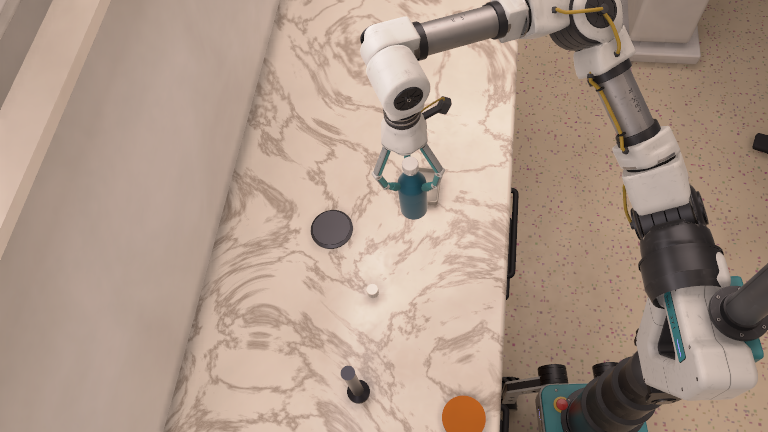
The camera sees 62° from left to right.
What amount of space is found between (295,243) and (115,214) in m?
0.535

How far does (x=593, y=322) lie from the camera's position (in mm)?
2402

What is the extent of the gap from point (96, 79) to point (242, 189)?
26.13 inches

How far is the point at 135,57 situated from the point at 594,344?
186.9cm

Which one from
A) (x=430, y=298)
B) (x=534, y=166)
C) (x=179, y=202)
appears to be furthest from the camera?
(x=534, y=166)

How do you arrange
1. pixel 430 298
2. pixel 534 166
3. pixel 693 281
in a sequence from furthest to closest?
pixel 534 166
pixel 430 298
pixel 693 281

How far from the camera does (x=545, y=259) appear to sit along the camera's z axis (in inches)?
99.65

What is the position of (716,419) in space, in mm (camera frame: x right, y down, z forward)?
(1151, 705, 2214)

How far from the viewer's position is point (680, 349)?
1035 millimetres

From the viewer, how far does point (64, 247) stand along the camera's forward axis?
1041 mm

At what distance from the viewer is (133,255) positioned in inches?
49.57

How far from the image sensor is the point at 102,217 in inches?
44.97

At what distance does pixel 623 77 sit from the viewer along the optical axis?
1065mm

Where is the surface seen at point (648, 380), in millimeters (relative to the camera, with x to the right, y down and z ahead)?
(500, 311, 1210)

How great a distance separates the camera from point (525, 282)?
2495mm

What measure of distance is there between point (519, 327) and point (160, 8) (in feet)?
5.592

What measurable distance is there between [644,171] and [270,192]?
973 millimetres

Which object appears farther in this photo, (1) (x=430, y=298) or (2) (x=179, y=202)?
(1) (x=430, y=298)

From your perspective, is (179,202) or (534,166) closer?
(179,202)

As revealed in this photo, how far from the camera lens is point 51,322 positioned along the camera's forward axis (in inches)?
40.29

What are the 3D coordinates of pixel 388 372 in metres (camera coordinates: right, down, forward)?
(0.010, 0.360, 1.471)

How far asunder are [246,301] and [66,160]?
65.0 centimetres

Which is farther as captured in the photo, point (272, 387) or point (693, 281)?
point (272, 387)
